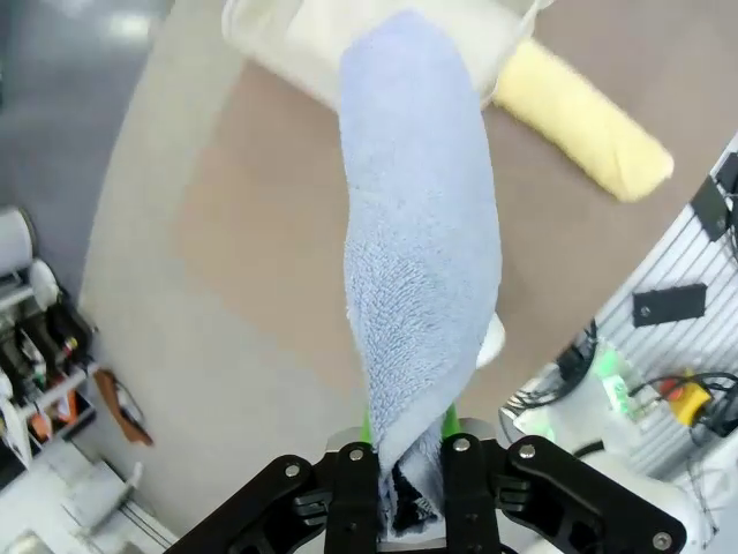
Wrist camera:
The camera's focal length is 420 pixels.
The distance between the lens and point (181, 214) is 64 centimetres.
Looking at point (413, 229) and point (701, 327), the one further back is point (701, 327).
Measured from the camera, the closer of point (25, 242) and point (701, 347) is point (701, 347).
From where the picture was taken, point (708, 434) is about 61 centimetres away.
